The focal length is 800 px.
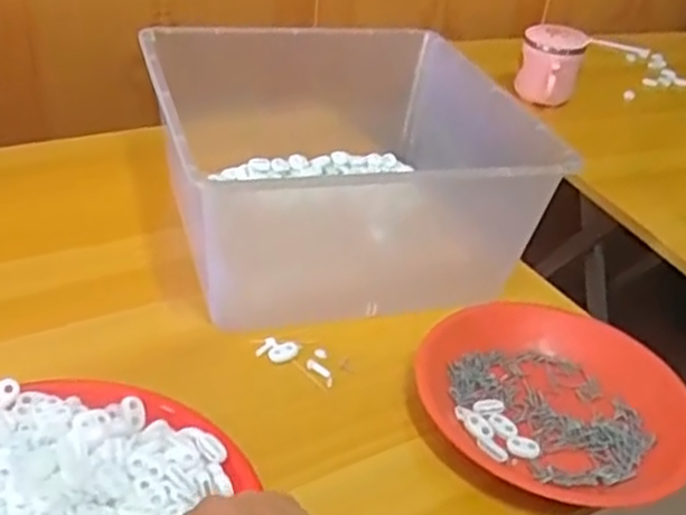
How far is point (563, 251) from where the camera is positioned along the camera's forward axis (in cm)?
111.6

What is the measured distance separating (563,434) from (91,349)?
0.351m

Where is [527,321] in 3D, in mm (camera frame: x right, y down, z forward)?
(144, 50, 622)

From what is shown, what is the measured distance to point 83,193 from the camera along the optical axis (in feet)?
2.340

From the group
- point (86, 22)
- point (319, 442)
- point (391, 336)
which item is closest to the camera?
point (319, 442)

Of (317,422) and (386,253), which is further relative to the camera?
(386,253)

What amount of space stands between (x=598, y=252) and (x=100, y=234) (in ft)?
2.389

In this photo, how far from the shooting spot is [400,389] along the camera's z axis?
574 mm

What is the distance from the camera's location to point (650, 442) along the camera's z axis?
556mm

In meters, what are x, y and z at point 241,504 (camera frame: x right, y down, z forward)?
(-0.048, 0.117, 0.378)

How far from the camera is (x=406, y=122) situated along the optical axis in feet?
2.698

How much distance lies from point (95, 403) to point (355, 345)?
201 millimetres

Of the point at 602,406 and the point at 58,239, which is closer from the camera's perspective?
the point at 602,406

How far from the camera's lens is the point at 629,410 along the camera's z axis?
580 mm

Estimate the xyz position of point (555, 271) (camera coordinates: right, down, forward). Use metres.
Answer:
(0.302, 0.020, 1.135)

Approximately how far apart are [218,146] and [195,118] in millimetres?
37

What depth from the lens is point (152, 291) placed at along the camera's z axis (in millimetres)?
645

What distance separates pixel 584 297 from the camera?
1.152 m

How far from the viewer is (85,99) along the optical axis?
985 mm

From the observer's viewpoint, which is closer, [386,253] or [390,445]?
[390,445]

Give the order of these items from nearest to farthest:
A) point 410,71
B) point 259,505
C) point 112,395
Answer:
point 259,505, point 112,395, point 410,71

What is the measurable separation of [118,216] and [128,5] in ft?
1.236

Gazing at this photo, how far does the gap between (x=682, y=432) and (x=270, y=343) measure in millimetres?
296
